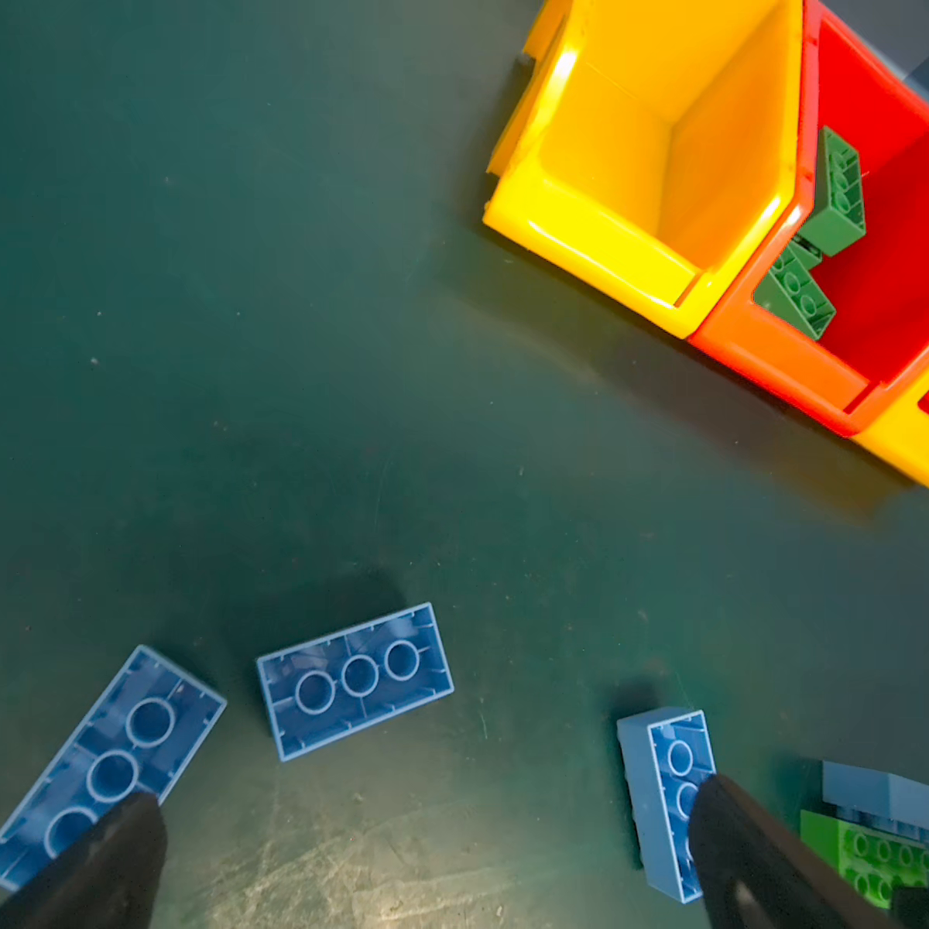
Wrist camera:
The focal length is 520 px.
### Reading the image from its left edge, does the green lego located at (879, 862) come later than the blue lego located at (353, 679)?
yes

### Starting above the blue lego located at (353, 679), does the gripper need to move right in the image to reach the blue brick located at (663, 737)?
yes

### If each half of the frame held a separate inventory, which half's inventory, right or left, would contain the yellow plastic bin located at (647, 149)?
right

